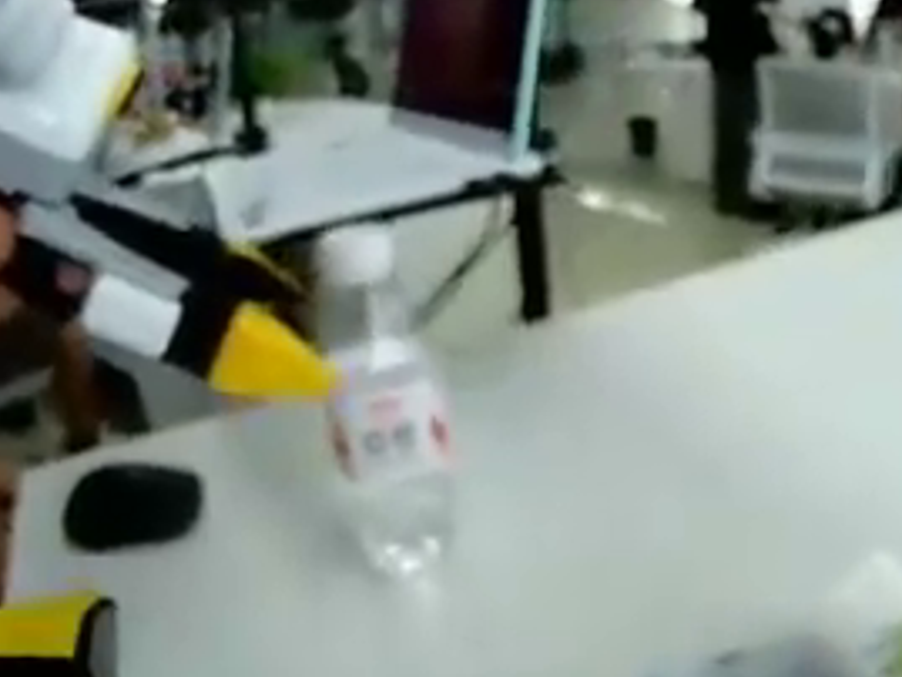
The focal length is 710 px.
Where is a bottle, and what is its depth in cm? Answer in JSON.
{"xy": [390, 423], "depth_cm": 31.6}
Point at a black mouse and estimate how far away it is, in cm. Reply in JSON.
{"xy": [129, 504], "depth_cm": 37.6}
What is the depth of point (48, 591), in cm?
31.8
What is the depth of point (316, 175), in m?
0.638
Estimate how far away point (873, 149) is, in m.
2.266
